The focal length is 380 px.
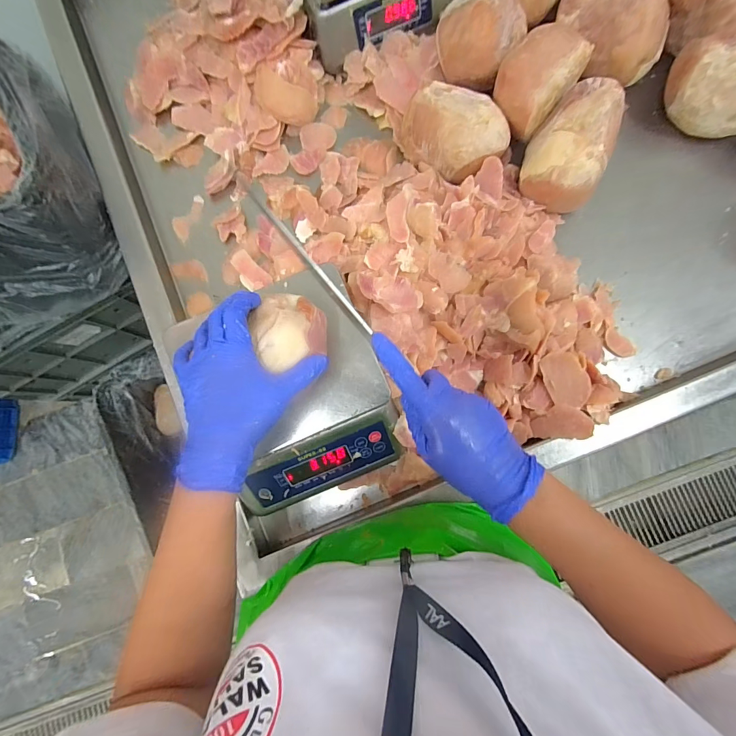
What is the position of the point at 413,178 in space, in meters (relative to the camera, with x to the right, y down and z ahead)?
(0.066, -0.274, 0.543)

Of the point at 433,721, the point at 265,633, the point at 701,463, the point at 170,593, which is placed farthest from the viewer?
the point at 701,463

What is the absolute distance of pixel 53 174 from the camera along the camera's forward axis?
1.483 ft

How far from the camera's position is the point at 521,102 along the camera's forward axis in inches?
20.16

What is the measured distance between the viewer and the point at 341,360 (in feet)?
1.442

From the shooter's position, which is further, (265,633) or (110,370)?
(110,370)

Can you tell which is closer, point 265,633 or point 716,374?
point 265,633

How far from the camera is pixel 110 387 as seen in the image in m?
0.896

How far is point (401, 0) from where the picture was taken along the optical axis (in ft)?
1.797

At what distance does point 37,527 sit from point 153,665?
1520 millimetres

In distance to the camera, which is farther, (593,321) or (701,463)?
(701,463)

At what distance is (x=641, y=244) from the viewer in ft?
1.795

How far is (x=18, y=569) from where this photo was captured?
134.4 cm

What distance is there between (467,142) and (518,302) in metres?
0.227

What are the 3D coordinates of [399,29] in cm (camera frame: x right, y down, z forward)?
(4.7, -51.6, 57.2)

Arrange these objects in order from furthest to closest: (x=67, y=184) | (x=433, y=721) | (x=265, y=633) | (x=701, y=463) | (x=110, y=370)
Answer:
(x=701, y=463)
(x=110, y=370)
(x=67, y=184)
(x=265, y=633)
(x=433, y=721)

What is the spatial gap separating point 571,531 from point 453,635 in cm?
14.1

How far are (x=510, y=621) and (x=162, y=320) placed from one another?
51.4cm

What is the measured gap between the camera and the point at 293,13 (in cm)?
54.6

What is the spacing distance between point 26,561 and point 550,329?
1.856 m

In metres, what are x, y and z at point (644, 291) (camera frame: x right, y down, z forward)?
(0.403, -0.112, 0.549)

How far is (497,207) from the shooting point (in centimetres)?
51.5

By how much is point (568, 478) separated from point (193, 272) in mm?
1268
